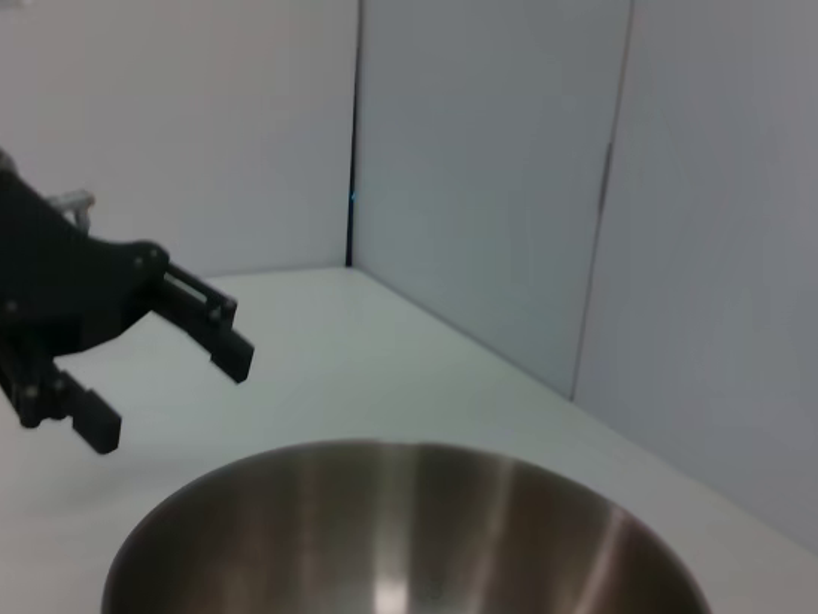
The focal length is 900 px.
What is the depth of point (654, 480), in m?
0.599
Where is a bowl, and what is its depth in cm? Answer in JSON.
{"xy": [566, 583], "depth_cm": 39.5}
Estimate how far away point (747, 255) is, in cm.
53.5
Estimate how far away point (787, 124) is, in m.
0.499
